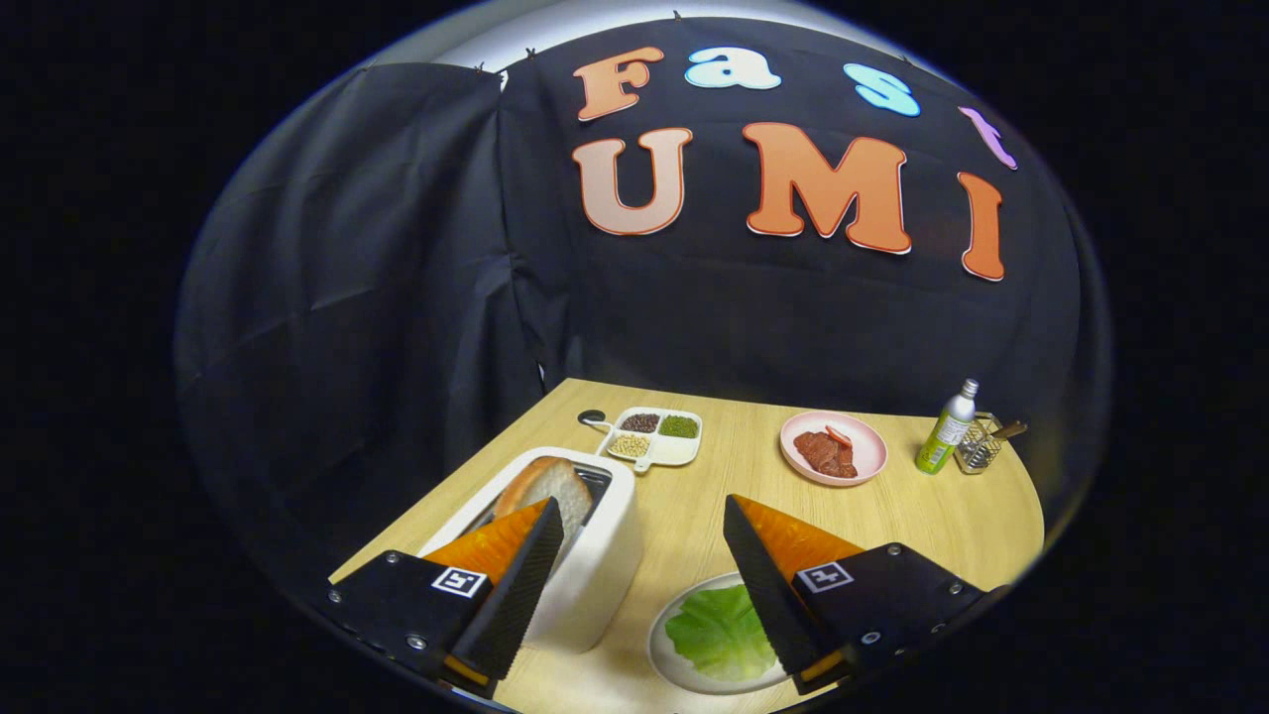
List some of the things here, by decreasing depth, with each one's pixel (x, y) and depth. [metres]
1. orange letter sign: [603, 206]; 0.722 m
2. white divided tray: [662, 450]; 0.509 m
3. pink plate: [869, 449]; 0.466 m
4. brown meat slice: [825, 454]; 0.449 m
5. orange letter sign: [868, 171]; 0.409 m
6. white divided tray: [593, 573]; 0.173 m

